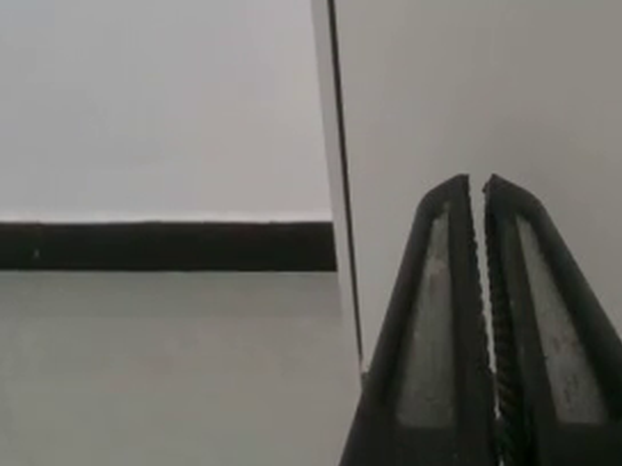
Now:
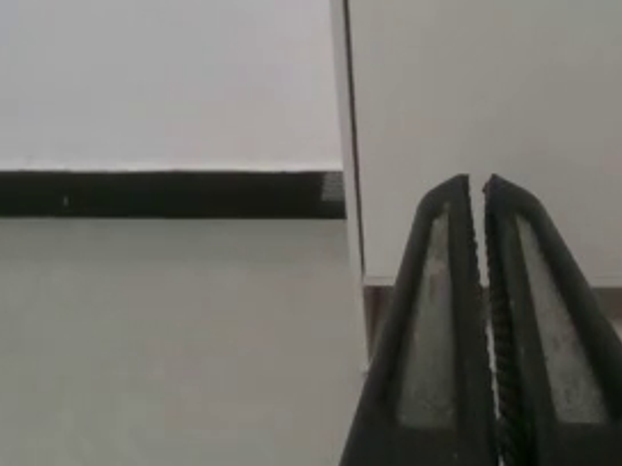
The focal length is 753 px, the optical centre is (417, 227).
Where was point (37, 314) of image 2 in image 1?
[2, 386]
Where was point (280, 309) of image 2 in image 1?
[270, 381]
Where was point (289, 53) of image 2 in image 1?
[279, 99]
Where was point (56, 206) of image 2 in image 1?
[25, 261]
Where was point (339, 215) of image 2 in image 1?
[336, 270]
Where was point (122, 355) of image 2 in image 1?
[94, 436]
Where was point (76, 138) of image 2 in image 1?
[45, 189]
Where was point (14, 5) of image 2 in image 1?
out of view
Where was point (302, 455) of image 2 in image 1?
out of view
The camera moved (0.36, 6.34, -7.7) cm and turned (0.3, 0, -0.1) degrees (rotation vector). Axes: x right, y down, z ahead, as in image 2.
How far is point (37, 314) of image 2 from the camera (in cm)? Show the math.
Same point in image 1: (2, 386)
Lens distortion: small
Without the rotation = (2, 386) rotated by (-0.3, 0, 0.1) degrees = (1, 389)
Parallax in y = 389 - 314 = 75 px
Pixels from centre = 389 - 227 = 162 px
Depth = (focal length * move down - pixels from centre * move ahead) / parallax = (753 * 6.34 - 162 * (-7.7)) / 75 = (4774.02 - (-1247.4)) / 75 = 6021.42 / 75 = 80.3 cm
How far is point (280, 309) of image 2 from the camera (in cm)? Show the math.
Same point in image 1: (270, 381)
Lens distortion: small
Without the rotation = (270, 381) rotated by (-0.3, 0, 0.1) degrees = (270, 385)
Parallax in y = 385 - 309 = 76 px
Pixels from centre = 385 - 227 = 158 px
Depth = (focal length * move down - pixels from centre * move ahead) / parallax = (753 * 6.34 - 158 * (-7.7)) / 76 = (4774.02 - (-1216.6)) / 76 = 5990.62 / 76 = 78.8 cm
